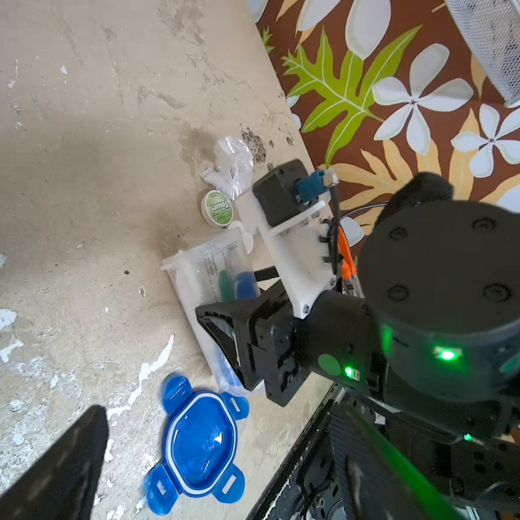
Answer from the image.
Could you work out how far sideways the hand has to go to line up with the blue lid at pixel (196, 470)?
Left: 2.7 centimetres

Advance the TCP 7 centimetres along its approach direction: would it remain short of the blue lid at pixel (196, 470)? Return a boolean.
True

